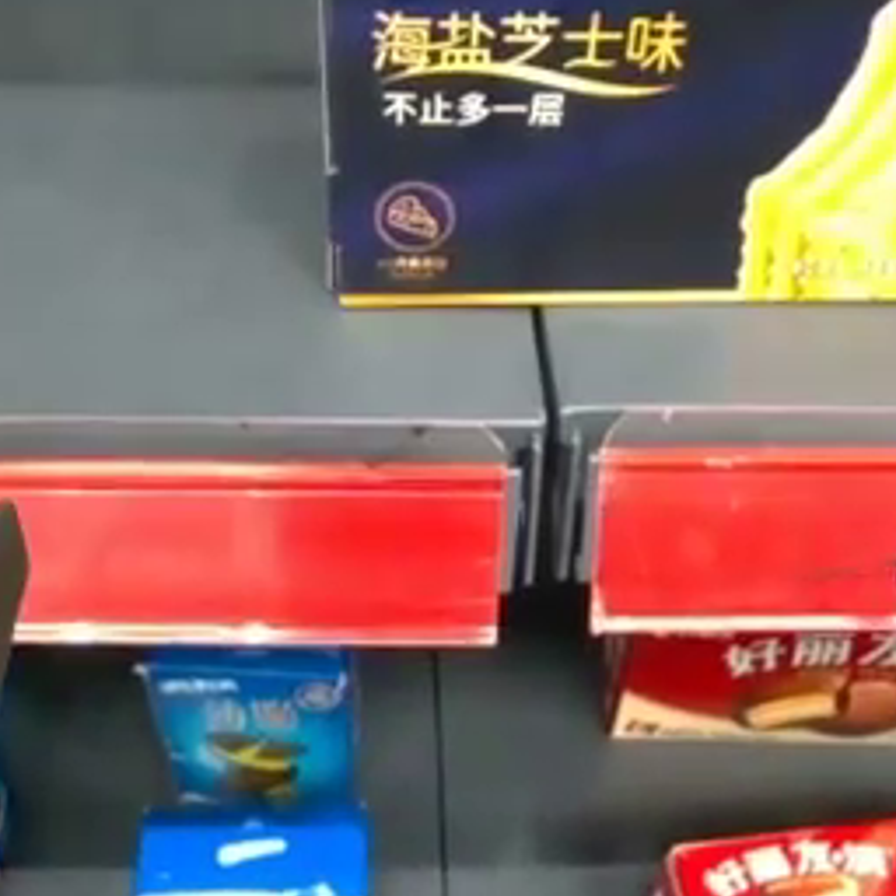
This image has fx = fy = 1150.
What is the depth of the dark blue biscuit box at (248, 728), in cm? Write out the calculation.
Real size: about 9.4 cm
Opposite edges: (159, 728), (355, 728)
Apparent size = 355 - 159 = 196 px
Distance from the camera = focal length * real size / apparent size = 1150 * 9.4 / 196 = 55.2 cm
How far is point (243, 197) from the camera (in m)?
0.28
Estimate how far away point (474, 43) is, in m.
0.21
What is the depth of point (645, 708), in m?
0.62
